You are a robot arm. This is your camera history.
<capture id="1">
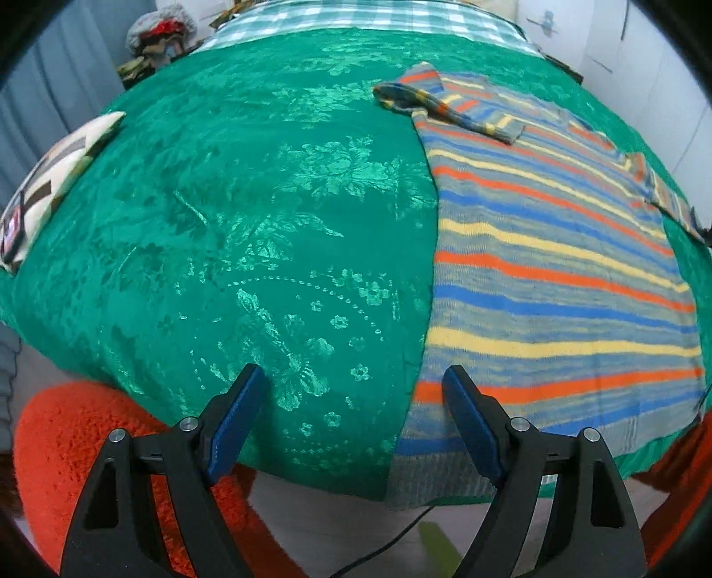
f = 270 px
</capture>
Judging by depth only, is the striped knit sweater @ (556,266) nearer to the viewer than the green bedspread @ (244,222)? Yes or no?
yes
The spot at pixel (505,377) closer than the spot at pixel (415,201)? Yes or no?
yes
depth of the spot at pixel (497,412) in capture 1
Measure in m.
The depth of the spot at pixel (497,412) in capture 1 is 0.075 metres.
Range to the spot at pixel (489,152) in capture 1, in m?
The camera sees the spot at pixel (489,152) in capture 1 at a depth of 0.188 metres.
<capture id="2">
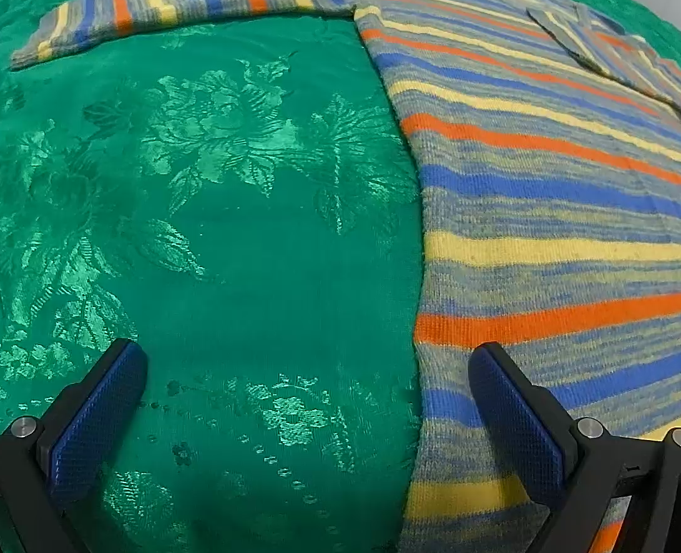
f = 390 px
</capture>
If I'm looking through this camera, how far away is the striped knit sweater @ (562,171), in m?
From the viewpoint of this photo, the striped knit sweater @ (562,171) is 0.136 metres away.
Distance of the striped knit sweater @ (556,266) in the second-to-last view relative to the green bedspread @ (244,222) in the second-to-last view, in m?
The Euclidean distance from the green bedspread @ (244,222) in the second-to-last view to the striped knit sweater @ (556,266) in the second-to-last view measures 0.202 metres.
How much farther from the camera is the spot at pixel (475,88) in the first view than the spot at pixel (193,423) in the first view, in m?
Subtracting the depth of the spot at pixel (193,423) in the first view from that of the spot at pixel (475,88) in the first view gives 0.213 metres.
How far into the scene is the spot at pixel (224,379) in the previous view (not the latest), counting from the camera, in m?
The distance between the lens and the spot at pixel (224,379) in the previous view (not the latest) is 0.120 metres.
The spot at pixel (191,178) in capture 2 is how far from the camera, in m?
The camera is separated from the spot at pixel (191,178) in capture 2 by 0.122 metres.
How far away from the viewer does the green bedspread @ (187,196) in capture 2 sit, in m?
The camera is separated from the green bedspread @ (187,196) in capture 2 by 0.119 metres.
